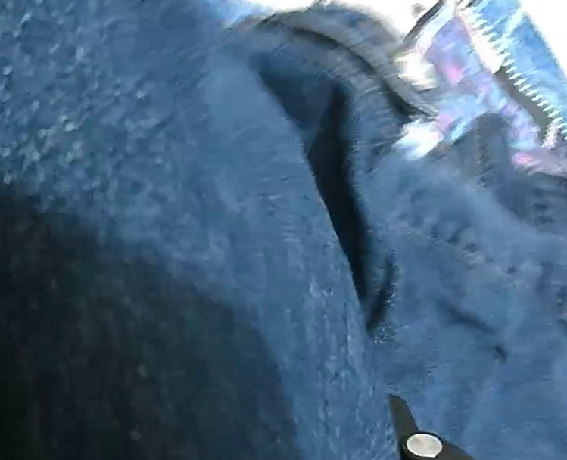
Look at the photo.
How much farther from the camera is the surface at column 475, row 23 than the surface at column 481, row 147 (cm)? A rough figure will do.
25 cm

Let me know the depth of the surface at column 464, row 15. Answer in cm. A rough figure will do.
47 cm

What's the straight distance from the surface at column 475, row 23 over to the surface at column 464, row 15 (cm)? A rough figure will do.
2 cm

Measure how far the surface at column 528, row 216 and the surface at column 481, row 147 are from each other. Answer in cm. A rough figure will do.
5 cm

What depth would a depth sensor at the camera report for the surface at column 528, row 216 (cm)? A rough figure will do.
24 cm

